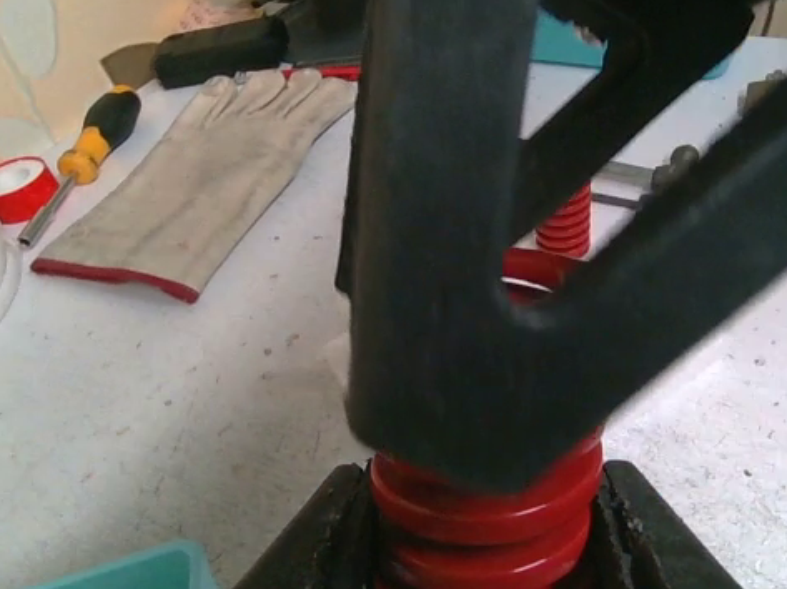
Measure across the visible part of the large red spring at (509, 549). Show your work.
True size: about 2.5 cm
Edge pixels: (381, 549), (583, 549)
Size in pixels = 583 - 381 = 202 px
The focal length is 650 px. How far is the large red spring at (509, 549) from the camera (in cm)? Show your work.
Distance from the camera = focal length * true size / size in pixels = 650 * 2.5 / 202 = 8.0 cm
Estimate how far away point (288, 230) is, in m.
0.425
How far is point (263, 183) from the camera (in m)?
0.434
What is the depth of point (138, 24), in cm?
62.2
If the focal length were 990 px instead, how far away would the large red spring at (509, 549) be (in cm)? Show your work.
Distance from the camera = focal length * true size / size in pixels = 990 * 2.5 / 202 = 12.3 cm
